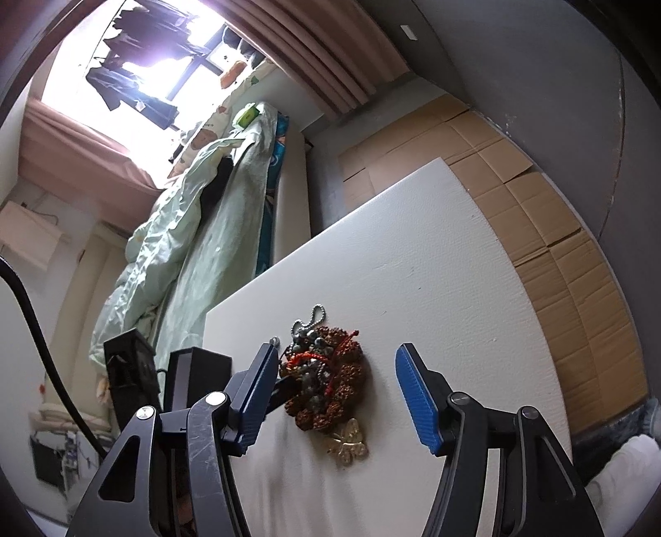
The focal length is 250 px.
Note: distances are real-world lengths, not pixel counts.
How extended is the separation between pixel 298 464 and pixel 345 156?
4.148 feet

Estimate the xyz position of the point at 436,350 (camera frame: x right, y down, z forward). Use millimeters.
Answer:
(68, 44, 157)

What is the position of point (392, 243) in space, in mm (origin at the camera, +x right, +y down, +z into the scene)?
(51, -35, 215)

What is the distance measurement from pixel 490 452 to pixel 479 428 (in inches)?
3.69

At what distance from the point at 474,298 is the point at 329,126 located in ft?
5.46

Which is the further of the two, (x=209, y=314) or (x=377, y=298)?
(x=209, y=314)

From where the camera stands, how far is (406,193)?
224 millimetres

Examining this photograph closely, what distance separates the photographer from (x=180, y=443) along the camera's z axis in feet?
0.20

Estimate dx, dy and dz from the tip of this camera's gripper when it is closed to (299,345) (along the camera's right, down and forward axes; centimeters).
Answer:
(-3.0, 1.5, 7.9)

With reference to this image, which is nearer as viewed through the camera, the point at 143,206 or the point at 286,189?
the point at 286,189

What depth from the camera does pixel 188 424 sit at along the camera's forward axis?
60mm

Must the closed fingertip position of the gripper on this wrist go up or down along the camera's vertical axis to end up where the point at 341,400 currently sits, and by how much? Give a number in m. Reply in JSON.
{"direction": "down", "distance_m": 0.049}

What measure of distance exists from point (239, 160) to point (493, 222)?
82.1 centimetres

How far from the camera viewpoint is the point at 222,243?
0.55 metres

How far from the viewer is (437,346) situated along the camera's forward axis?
6.20 inches

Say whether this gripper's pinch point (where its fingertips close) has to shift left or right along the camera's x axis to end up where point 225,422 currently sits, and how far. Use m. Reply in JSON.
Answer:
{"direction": "left", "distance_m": 0.036}

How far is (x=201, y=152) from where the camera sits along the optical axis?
2.344ft

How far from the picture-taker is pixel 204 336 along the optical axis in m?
0.40

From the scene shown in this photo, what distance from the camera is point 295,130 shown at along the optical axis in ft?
4.30

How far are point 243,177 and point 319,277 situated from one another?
618 millimetres

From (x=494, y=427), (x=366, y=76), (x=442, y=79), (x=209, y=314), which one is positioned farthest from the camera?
(x=366, y=76)

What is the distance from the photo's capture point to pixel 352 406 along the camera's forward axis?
0.18m

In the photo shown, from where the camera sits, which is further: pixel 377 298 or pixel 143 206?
pixel 143 206

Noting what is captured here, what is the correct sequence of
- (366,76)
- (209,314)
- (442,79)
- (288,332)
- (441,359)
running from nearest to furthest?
(441,359)
(288,332)
(209,314)
(442,79)
(366,76)

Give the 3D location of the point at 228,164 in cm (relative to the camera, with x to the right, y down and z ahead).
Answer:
(-35.3, -40.5, 73.6)

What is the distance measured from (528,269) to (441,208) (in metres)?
0.46

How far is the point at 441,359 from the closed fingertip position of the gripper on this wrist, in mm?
74
